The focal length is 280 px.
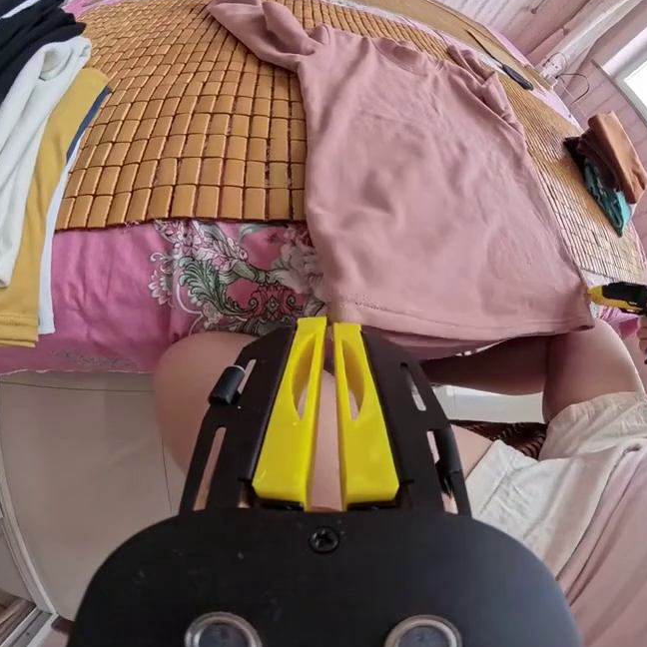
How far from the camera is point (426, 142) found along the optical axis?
32.6cm

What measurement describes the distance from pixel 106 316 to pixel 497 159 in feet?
1.87

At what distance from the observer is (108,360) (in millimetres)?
235

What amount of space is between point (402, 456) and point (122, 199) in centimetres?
29.6

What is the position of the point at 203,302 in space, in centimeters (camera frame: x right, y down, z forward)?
(-9.9, -1.7, 22.0)

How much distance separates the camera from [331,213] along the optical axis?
10.03 inches

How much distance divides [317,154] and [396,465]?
29.0cm

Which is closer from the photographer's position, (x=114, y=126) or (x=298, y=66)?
(x=114, y=126)

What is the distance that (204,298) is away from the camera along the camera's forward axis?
22.0 cm

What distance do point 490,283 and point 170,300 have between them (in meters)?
0.33

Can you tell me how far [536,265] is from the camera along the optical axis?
32.8cm

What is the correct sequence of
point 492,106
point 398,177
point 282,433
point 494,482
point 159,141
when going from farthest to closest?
point 492,106
point 398,177
point 159,141
point 494,482
point 282,433

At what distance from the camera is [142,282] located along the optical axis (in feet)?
0.69

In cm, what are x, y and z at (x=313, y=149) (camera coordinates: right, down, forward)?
(-1.2, -18.3, 26.4)

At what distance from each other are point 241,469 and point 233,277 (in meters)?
0.19

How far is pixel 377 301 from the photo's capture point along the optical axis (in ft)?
0.84

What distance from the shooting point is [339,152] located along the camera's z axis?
0.27 meters

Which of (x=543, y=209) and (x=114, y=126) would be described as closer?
(x=114, y=126)

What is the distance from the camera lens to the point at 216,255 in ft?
0.74

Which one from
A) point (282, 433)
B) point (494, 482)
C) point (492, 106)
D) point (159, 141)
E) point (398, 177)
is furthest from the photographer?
point (492, 106)

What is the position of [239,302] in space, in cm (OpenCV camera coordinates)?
(-7.0, -1.8, 22.9)

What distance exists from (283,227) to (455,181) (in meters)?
0.24

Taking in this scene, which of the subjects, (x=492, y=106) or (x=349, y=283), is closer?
(x=349, y=283)
